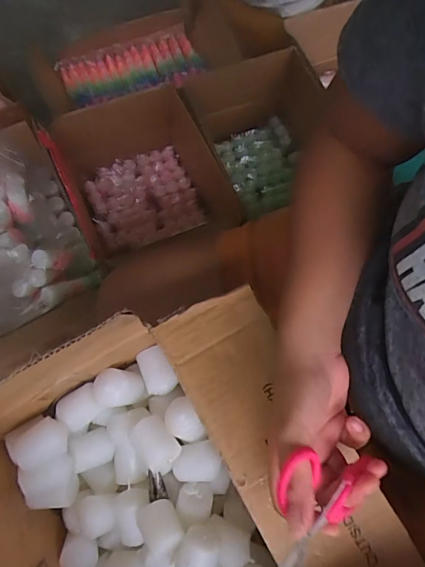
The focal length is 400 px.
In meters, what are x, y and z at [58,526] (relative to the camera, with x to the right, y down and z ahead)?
(-0.166, 0.262, 0.434)

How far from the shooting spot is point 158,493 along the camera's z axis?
404mm

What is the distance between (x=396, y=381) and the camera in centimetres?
32.2

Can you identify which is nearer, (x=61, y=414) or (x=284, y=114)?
(x=61, y=414)

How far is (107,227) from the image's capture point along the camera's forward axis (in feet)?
2.927

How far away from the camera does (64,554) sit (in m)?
0.415

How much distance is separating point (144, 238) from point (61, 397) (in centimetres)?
51.0

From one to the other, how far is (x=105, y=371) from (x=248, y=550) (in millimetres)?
220

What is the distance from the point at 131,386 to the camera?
416mm

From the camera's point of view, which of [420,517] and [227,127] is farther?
[227,127]

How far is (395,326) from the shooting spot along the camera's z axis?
0.320 meters

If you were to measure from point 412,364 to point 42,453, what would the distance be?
0.339 m

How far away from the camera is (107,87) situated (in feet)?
3.011

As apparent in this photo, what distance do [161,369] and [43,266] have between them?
469 mm

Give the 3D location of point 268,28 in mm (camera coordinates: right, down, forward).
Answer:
(123, -557, 879)

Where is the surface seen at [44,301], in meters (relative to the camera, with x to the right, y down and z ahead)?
(-0.316, 0.034, 0.757)

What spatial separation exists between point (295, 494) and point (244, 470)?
10.0 centimetres

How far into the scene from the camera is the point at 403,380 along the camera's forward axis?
31.3 cm

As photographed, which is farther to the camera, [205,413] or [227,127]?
[227,127]

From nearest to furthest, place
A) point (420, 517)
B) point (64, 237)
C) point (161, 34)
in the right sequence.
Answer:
1. point (420, 517)
2. point (64, 237)
3. point (161, 34)

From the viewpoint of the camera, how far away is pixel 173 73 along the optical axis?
3.121ft

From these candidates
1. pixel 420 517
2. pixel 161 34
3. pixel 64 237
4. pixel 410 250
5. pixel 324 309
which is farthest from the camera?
pixel 161 34
